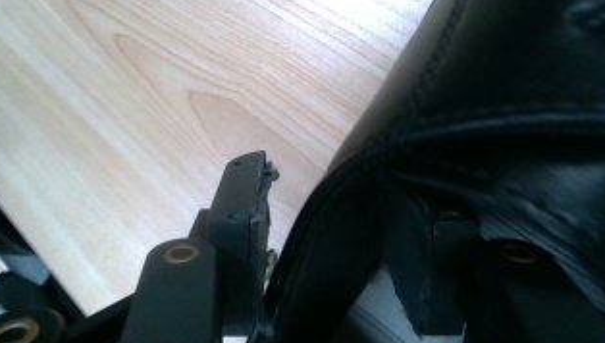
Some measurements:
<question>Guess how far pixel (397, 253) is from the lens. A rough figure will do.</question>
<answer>About 9cm</answer>
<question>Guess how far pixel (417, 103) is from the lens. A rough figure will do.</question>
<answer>About 7cm</answer>
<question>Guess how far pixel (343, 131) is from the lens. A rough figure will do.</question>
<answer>About 17cm</answer>
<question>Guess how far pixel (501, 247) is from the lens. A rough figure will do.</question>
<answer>About 8cm</answer>
